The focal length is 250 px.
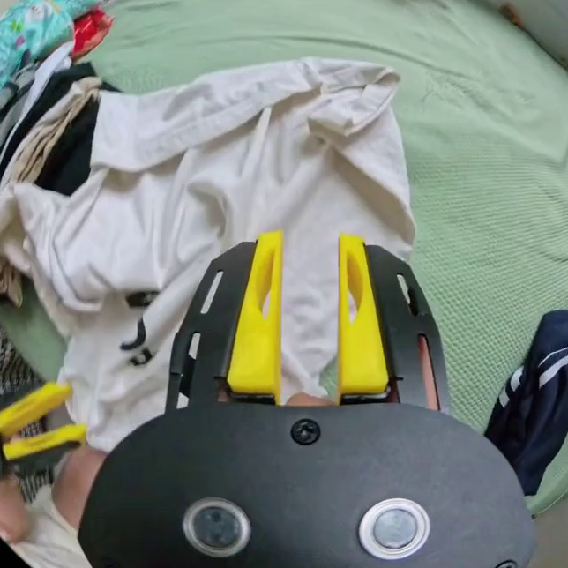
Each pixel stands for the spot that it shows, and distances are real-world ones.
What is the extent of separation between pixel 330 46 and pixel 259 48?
115mm

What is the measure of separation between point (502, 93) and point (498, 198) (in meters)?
0.303

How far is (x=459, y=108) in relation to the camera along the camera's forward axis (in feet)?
0.848

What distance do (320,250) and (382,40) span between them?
0.420 metres

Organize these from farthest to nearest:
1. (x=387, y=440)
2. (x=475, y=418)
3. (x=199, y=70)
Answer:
1. (x=199, y=70)
2. (x=475, y=418)
3. (x=387, y=440)

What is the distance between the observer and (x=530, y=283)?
0.231 metres

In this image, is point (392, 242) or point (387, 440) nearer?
point (387, 440)

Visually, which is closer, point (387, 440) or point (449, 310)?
point (387, 440)

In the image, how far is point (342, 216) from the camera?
0.250m

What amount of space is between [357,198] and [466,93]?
0.336 metres

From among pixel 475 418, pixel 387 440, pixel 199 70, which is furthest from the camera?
pixel 199 70

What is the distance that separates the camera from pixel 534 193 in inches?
9.49

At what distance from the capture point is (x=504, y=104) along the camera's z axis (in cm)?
26.3

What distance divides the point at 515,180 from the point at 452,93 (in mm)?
185

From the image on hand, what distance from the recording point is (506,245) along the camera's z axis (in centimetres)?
23.8

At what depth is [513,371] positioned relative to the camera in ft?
0.738

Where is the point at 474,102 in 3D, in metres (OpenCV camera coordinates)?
(0.329, -0.308, 0.265)

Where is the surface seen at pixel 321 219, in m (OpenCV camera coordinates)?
(0.039, -0.068, 0.251)

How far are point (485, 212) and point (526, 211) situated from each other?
3.79 inches

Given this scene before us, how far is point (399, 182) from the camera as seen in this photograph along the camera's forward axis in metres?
0.236

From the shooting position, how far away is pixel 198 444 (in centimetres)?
5.0

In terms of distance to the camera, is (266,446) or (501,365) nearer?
(266,446)

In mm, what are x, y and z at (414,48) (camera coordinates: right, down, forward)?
(236, -433, 275)
